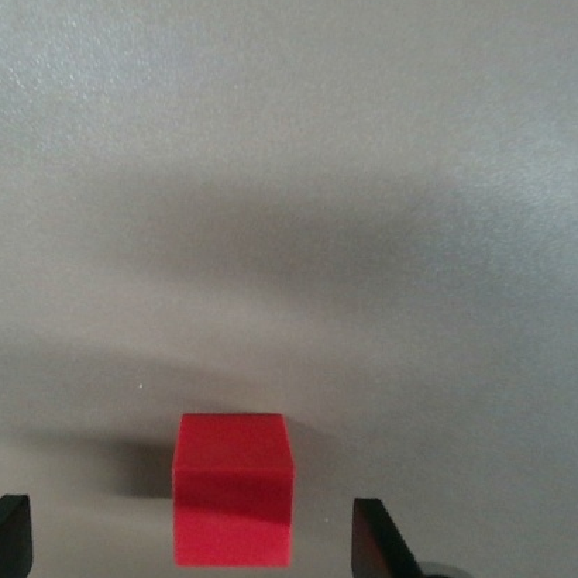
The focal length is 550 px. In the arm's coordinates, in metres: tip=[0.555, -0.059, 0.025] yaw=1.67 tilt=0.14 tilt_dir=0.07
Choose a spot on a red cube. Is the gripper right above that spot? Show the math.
Red cube: at (234, 489)
Where the gripper would land: (192, 532)
Offset right in the image ≈ 0.013 m
Offset up in the image ≈ 0.021 m
Image right, in the arm's axes = (cos(yaw), sin(yaw)) = (cos(1.67), sin(1.67)) = (-0.099, 0.995)
Image up, in the arm's axes = (-sin(yaw), cos(yaw)) = (-0.995, -0.099)
Move = offset right * image right + offset up * image up = 0.013 * (-0.099, 0.995) + 0.021 * (-0.995, -0.099) = (-0.022, 0.011) m
Target = tip + move = (0.555, -0.059) + (-0.022, 0.011) = (0.533, -0.048) m
Length of the move = sqrt((-0.022)^2 + 0.011^2) = 0.025 m
Lined up (within 0.02 m)? 0.025 >= 0.02, so no
